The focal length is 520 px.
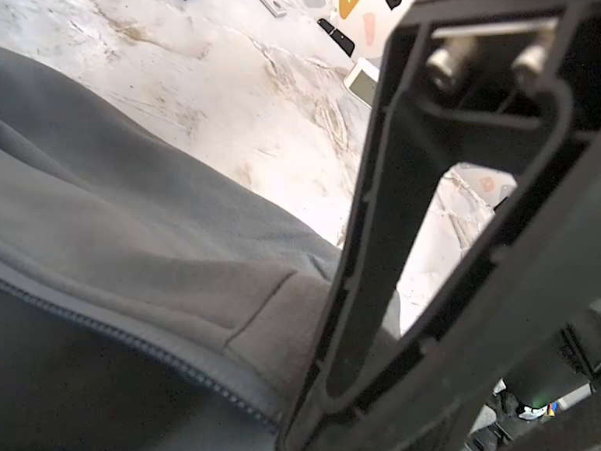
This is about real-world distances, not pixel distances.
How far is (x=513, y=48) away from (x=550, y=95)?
0.015 meters

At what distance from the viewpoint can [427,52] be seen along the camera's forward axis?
3.56 inches

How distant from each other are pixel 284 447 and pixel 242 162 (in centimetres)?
31.8

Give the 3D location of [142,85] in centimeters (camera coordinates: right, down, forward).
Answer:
(-10.3, -8.3, 38.2)

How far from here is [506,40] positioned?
7.6 centimetres

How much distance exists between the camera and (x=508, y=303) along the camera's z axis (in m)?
0.061

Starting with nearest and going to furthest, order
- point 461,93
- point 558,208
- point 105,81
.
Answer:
point 558,208 → point 461,93 → point 105,81

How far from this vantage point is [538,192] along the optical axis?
0.202ft

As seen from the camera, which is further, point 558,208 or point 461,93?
point 461,93

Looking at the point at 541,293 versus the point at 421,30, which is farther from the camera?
the point at 421,30

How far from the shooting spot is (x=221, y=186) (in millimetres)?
316

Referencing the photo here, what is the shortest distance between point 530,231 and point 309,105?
451mm

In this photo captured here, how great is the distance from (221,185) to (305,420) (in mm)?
242

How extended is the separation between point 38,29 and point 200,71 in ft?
0.364

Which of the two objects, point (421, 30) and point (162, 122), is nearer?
point (421, 30)

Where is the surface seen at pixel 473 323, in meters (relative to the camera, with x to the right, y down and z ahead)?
(0.022, 0.012, 0.064)

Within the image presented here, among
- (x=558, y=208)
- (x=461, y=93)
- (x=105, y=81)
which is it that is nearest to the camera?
(x=558, y=208)

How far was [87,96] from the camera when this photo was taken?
0.982 feet

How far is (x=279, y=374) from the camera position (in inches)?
3.71

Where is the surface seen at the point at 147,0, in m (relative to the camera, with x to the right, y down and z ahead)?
(-0.115, -0.157, 0.449)

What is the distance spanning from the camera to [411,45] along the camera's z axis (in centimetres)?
9.5

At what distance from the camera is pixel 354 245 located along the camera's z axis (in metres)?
0.093

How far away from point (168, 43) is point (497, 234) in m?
0.406
